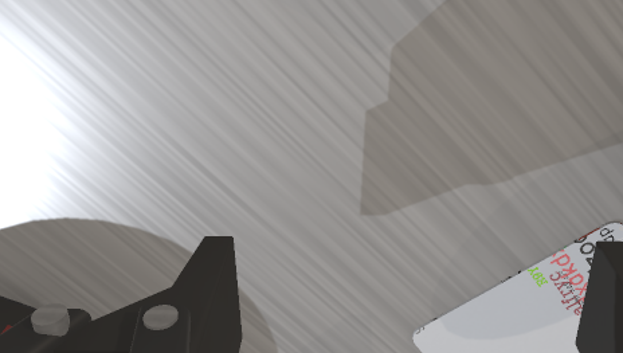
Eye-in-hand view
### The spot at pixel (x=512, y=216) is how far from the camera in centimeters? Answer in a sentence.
The camera is separated from the spot at pixel (x=512, y=216) by 13.3 cm.

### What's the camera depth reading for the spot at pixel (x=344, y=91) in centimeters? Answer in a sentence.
The range from the camera to the spot at pixel (x=344, y=91) is 12.4 cm.

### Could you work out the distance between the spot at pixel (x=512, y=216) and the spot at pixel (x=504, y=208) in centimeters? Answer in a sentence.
The distance from the spot at pixel (x=512, y=216) to the spot at pixel (x=504, y=208) is 0.3 cm.

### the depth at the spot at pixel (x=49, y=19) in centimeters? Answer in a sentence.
In this image, the depth of the spot at pixel (x=49, y=19) is roughly 12.1 cm.

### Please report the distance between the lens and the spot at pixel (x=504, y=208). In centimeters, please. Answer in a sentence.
Measured from the camera, the spot at pixel (x=504, y=208) is 13.3 cm away.

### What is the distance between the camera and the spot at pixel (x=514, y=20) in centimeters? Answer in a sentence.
Measured from the camera, the spot at pixel (x=514, y=20) is 11.6 cm away.

